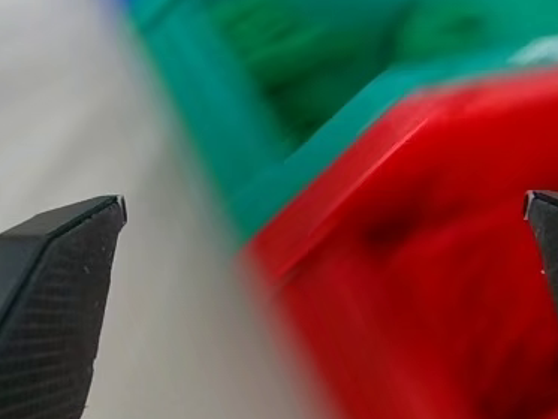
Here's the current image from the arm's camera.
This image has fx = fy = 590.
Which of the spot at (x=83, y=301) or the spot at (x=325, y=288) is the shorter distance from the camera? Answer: spot at (x=83, y=301)
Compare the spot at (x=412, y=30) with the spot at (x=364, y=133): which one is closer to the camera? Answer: spot at (x=364, y=133)
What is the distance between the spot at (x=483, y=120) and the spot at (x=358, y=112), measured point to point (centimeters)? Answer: 3.2
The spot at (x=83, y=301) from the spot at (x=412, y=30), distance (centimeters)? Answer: 23.1
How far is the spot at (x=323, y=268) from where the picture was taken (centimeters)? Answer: 15.5
